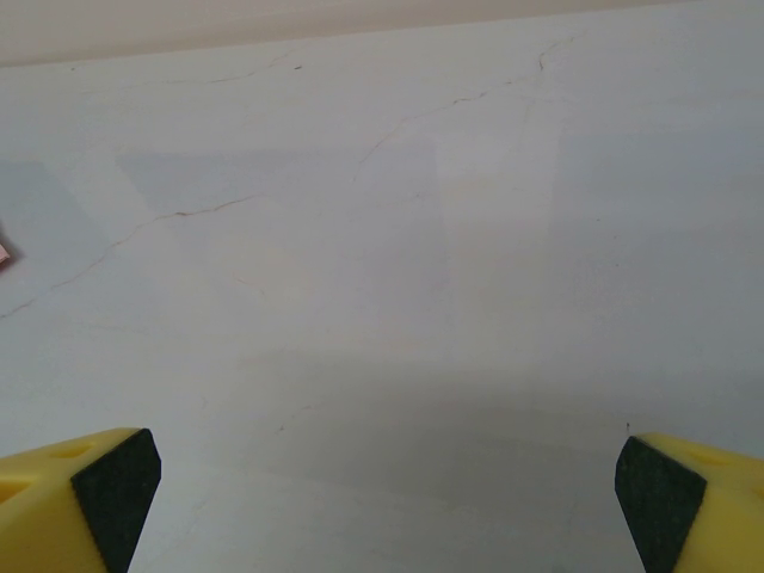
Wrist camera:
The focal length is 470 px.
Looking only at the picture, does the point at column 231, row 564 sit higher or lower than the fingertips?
Lower.
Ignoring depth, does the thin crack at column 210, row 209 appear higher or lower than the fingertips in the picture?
Higher.
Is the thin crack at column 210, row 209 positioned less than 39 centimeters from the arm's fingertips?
Yes.
